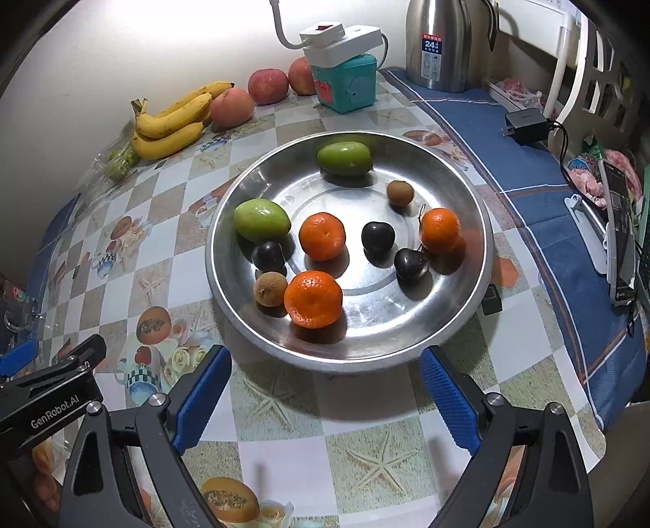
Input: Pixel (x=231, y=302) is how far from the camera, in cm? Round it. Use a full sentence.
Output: By my estimate, pixel (x=231, y=302) is 17 centimeters from the camera.
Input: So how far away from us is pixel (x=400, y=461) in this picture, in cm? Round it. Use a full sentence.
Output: From the viewpoint of this photo, pixel (x=400, y=461) is 13 centimeters away.
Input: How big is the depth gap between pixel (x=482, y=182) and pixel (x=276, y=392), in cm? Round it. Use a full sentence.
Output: The difference in camera distance, pixel (x=482, y=182) minus pixel (x=276, y=392), is 5 centimeters.
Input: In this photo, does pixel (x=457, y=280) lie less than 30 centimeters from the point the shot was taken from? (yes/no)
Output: yes
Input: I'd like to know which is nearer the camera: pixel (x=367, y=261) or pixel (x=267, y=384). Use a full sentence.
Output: Between pixel (x=267, y=384) and pixel (x=367, y=261), the nearer to the camera turns out to be pixel (x=267, y=384).
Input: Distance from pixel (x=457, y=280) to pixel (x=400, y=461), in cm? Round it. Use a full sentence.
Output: A string stretched from pixel (x=400, y=461) to pixel (x=457, y=280) would measure 14 centimeters.
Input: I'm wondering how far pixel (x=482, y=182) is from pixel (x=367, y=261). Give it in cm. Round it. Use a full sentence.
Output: The actual distance between pixel (x=367, y=261) and pixel (x=482, y=182) is close to 17 centimeters.
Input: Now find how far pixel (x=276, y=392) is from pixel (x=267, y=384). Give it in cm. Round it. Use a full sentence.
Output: From pixel (x=267, y=384) to pixel (x=276, y=392) it is 1 centimeter.
